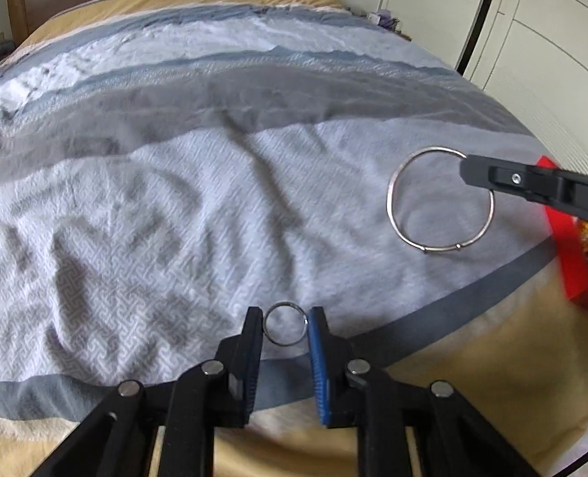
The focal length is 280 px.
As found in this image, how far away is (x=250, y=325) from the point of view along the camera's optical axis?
0.103 metres

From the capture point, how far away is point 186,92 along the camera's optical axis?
254 millimetres

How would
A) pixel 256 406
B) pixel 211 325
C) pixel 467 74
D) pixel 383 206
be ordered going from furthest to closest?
1. pixel 467 74
2. pixel 383 206
3. pixel 211 325
4. pixel 256 406

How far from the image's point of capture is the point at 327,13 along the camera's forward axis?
2.567 feet

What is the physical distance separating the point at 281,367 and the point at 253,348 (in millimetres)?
41

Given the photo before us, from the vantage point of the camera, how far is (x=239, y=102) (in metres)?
0.249

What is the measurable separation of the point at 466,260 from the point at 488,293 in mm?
30

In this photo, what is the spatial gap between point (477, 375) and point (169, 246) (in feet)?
0.668

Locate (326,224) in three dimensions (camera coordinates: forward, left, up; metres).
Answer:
(0.176, -0.020, 0.009)

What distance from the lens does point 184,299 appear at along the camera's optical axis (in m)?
0.135

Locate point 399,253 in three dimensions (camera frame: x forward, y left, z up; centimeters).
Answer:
(16.9, -6.8, -0.9)

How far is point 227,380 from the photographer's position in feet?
0.237

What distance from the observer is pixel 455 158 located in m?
0.245

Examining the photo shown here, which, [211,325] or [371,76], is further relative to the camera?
[371,76]

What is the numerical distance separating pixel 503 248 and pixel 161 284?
25.7 cm

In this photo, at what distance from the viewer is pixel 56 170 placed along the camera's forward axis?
0.543ft

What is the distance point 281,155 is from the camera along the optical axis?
0.686 ft

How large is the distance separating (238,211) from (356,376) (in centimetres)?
12.6

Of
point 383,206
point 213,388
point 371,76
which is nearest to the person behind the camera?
point 213,388

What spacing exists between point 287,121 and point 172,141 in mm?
103

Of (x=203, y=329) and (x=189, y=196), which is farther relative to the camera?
(x=189, y=196)

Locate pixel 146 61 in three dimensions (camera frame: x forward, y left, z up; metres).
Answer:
(0.328, 0.231, 0.284)

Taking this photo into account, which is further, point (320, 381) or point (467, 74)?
point (467, 74)
